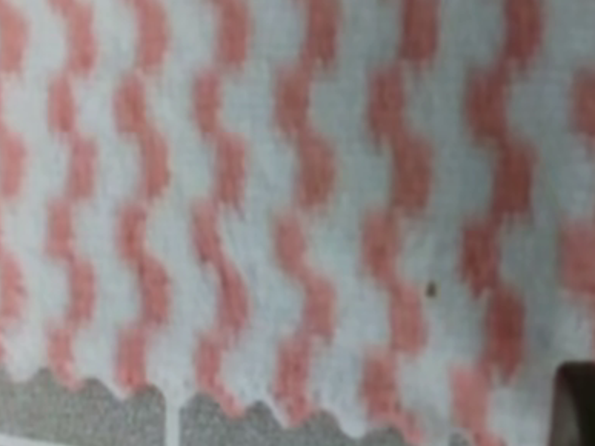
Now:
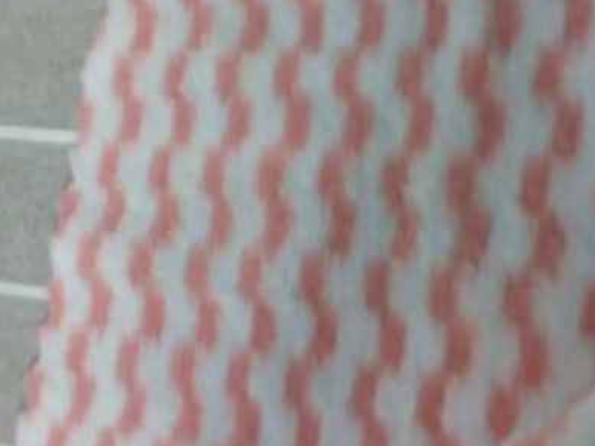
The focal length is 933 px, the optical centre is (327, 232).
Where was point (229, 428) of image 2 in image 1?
out of view
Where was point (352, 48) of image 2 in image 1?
out of view
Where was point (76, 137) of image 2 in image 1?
out of view
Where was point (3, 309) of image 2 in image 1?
out of view
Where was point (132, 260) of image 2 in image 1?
out of view
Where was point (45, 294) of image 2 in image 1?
out of view
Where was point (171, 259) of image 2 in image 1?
out of view
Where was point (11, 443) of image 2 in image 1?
out of view
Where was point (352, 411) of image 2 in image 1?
out of view
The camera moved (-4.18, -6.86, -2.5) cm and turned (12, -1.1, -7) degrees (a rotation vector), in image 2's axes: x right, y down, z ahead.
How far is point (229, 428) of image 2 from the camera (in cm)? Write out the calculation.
Match in image 1: out of view, so can't triangulate
Estimated depth ≈ 20.3 cm
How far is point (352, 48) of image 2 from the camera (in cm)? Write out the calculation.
Match in image 1: out of view, so can't triangulate
Estimated depth ≈ 20.2 cm
